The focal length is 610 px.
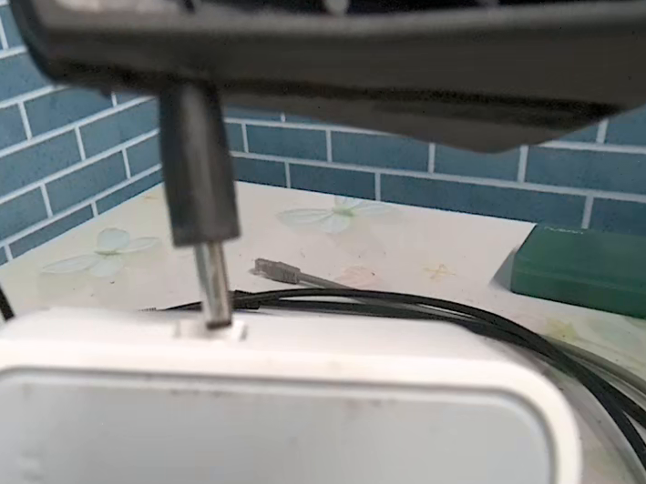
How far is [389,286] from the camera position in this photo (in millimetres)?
508

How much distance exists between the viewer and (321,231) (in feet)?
1.996

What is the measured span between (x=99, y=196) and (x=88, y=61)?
27.90 inches

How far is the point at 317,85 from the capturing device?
0.075 metres

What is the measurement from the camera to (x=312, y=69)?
71 millimetres

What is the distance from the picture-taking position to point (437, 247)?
56.2cm

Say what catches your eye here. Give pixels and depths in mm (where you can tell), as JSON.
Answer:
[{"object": "black barrel plug", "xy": [199, 169], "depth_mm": 71}, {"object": "small port", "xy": [218, 327]}]

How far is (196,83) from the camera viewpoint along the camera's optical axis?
2.77 inches

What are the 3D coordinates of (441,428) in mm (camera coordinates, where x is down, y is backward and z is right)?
(19, -65, 12)

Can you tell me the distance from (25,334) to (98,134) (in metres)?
0.707

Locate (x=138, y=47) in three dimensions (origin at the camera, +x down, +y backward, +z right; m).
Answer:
(-0.018, -0.065, -0.020)

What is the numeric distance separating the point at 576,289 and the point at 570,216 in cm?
20.1

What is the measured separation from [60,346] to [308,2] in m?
0.043

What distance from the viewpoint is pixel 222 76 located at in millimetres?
70

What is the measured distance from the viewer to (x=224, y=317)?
70mm
